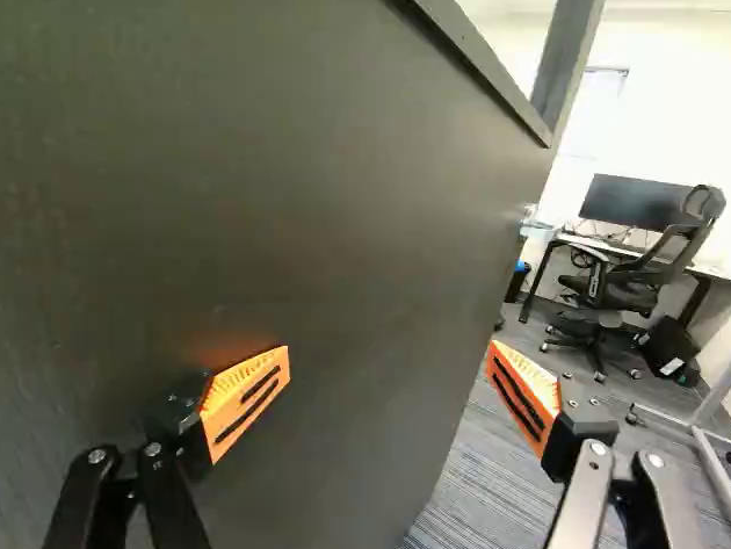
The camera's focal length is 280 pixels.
Between the point at (677,44) and the point at (483,511), the one that lies farther from the camera is the point at (677,44).
Between the point at (609,92) and the point at (483,383), the one that lies farther from the camera is the point at (609,92).
Between the point at (509,28) and the point at (482,427), the one that lies farther from the camera is the point at (509,28).
Relative to the camera, the point at (674,371) sits at a depth of 6.0 feet.
